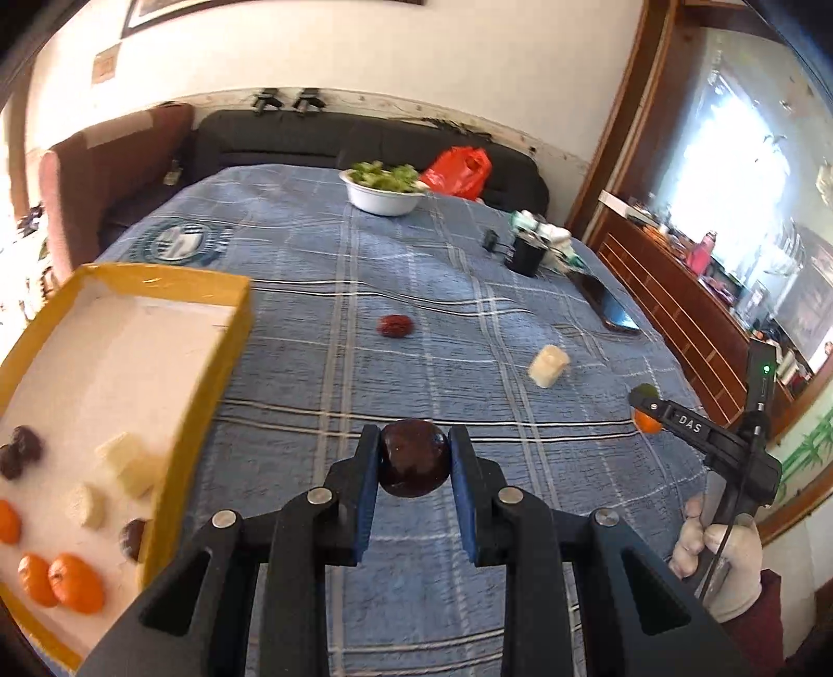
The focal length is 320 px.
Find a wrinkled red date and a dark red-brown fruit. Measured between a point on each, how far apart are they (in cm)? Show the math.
Wrinkled red date: at (395, 327), depth ≈ 28.3 cm
Dark red-brown fruit: at (414, 461), depth ≈ 10.7 cm
Offset across the image ≈ 6.2 cm
Depth offset = 28.3 - 10.7 = 17.6 cm
Straight-line distance = √(offset across the image² + depth offset²) = √(6.2² + 17.6²) = 18.7 cm
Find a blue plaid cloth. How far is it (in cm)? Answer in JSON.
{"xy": [323, 364], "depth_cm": 24.9}
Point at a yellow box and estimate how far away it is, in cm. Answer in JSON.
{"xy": [209, 375], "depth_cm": 17.3}
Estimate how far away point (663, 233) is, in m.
0.942
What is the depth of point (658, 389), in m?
0.325
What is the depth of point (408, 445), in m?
0.110
